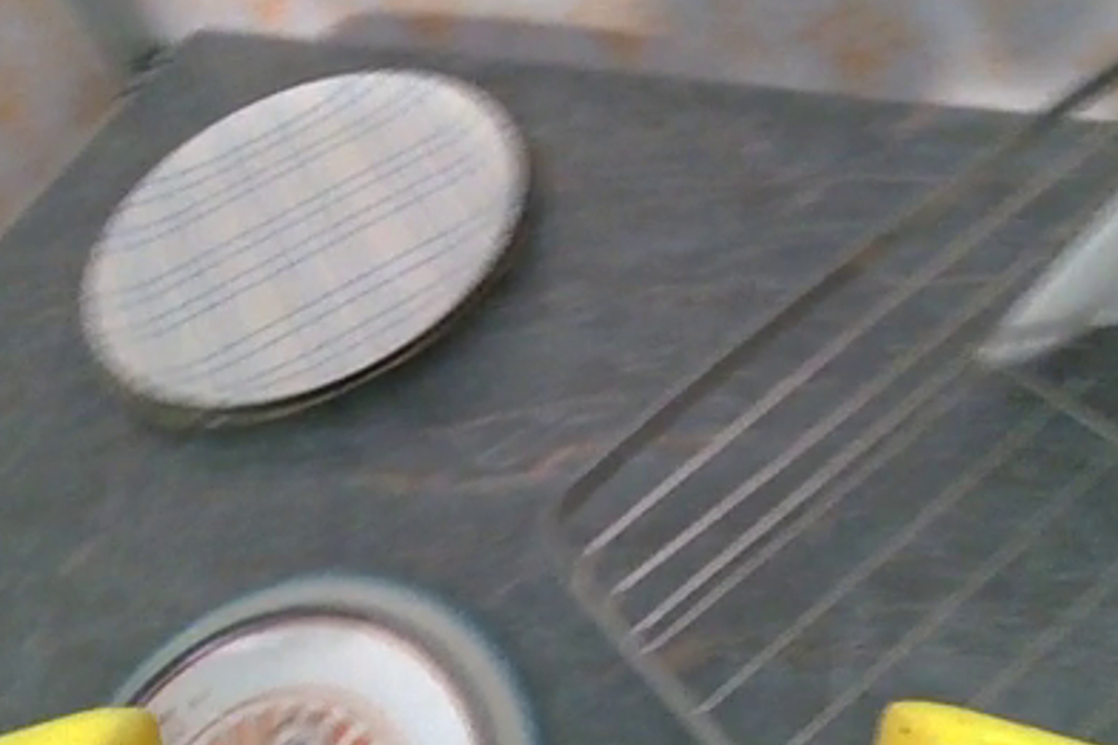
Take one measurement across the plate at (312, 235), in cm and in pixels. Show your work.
Physical size ≈ 26.0 cm
Edge pixels: (92, 349), (518, 135)
Size in the image = √((518 - 92)² + (349 - 135)²) = 477 px
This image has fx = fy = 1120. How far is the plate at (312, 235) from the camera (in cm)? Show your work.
Depth = focal length · physical size / size in the image = 1120 · 26.0 / 477 = 61.0 cm
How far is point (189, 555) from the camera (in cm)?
53.7
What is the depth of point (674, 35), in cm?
65.5
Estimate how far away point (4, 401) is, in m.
0.641
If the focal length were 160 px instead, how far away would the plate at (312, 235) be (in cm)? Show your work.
Depth = focal length · physical size / size in the image = 160 · 26.0 / 477 = 8.7 cm
